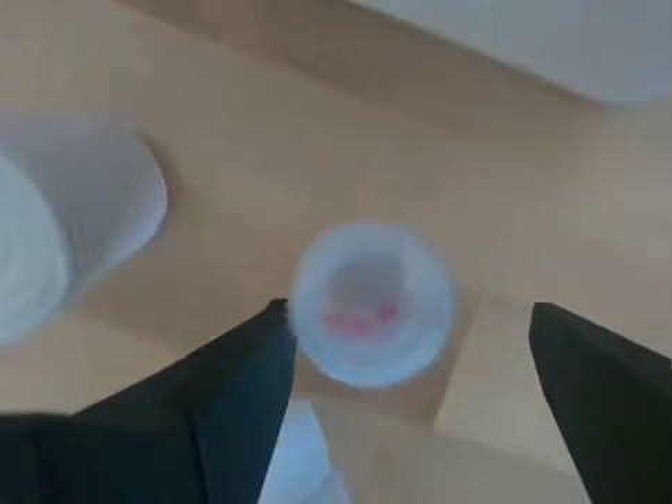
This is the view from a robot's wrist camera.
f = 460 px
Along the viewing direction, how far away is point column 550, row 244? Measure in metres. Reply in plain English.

The depth of point column 550, row 244 is 0.145 m.

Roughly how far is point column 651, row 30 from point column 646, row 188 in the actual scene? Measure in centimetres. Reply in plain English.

Point column 651, row 30 and point column 646, row 188 are 5.3 cm apart.

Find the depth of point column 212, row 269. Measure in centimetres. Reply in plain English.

Point column 212, row 269 is at a depth of 14.5 cm.

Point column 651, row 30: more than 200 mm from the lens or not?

nope

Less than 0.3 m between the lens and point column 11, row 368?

yep

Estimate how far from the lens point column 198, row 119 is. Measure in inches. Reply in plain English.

In camera coordinates, point column 198, row 119 has a depth of 5.6 in.

